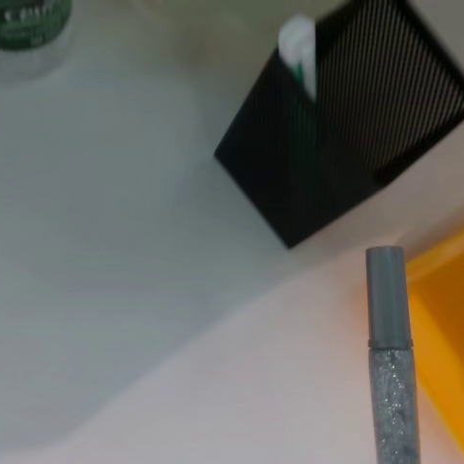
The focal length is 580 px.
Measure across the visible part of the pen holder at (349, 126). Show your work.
Real span ≈ 12.8 cm
Edge pixels: (236, 182), (430, 30)
Span in pixels = sqrt((430 - 236)^2 + (182 - 30)^2) = 246 px
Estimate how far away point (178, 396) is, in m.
0.299
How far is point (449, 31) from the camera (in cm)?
40.5
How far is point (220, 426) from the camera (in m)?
0.302
